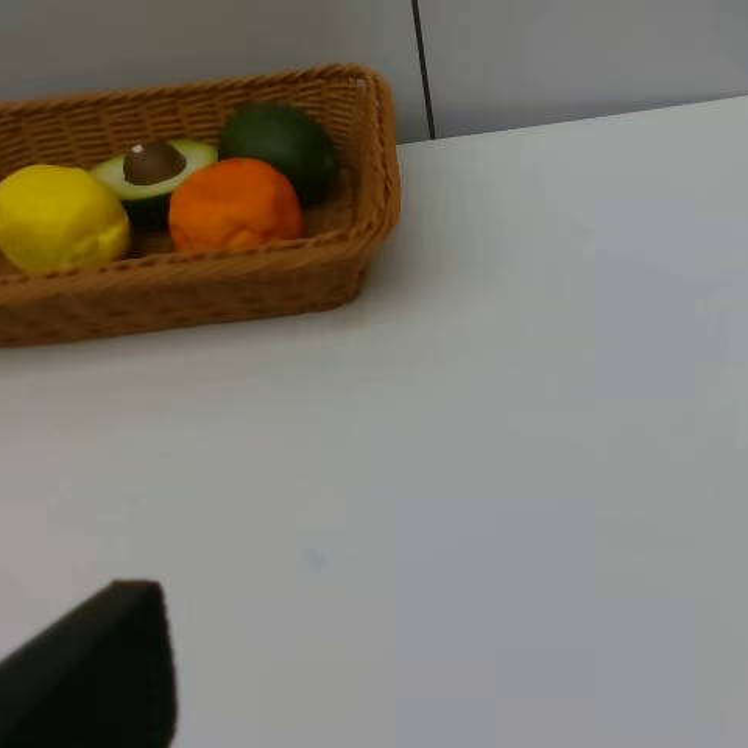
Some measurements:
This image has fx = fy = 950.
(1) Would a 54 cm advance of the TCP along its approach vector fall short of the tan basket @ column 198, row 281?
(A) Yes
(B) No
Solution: B
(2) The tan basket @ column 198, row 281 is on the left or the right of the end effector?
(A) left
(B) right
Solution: A
